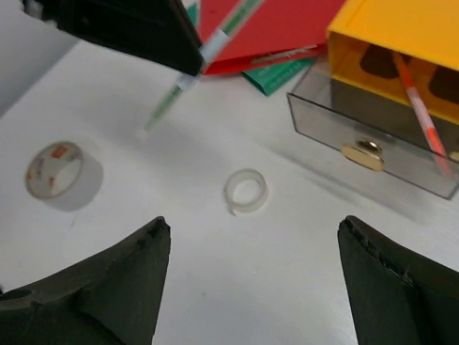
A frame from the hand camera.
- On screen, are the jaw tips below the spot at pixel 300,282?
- no
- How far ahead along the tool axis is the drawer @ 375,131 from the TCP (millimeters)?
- 134 millimeters
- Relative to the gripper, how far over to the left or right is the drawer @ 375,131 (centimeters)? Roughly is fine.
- right by 10 centimeters
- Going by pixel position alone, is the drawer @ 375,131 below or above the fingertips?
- above
